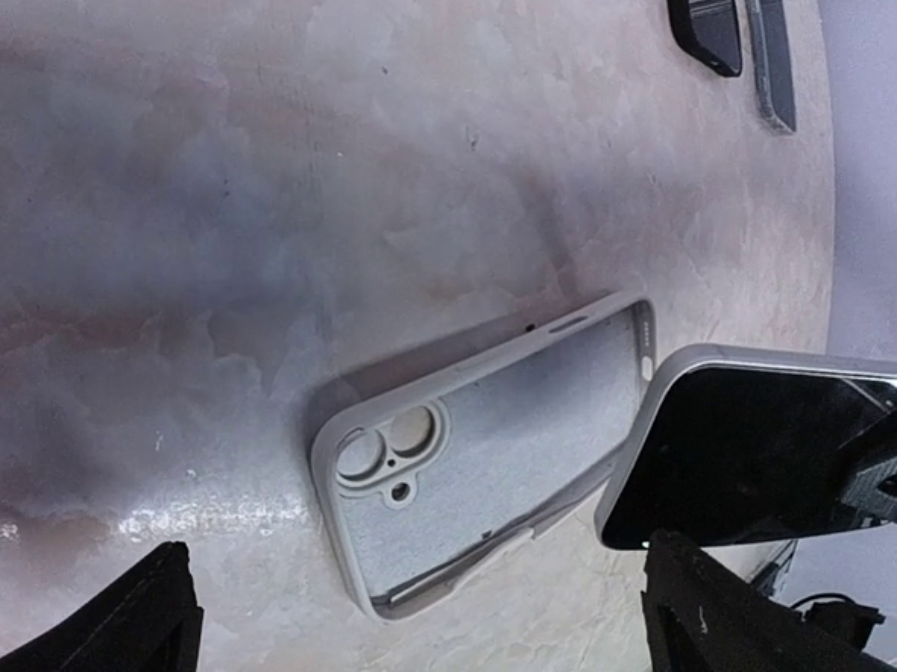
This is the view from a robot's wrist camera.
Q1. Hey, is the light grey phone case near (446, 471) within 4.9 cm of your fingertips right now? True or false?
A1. false

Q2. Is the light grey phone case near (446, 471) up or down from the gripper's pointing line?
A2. down

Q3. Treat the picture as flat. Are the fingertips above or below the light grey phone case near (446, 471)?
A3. below

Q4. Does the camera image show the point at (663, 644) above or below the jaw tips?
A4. below

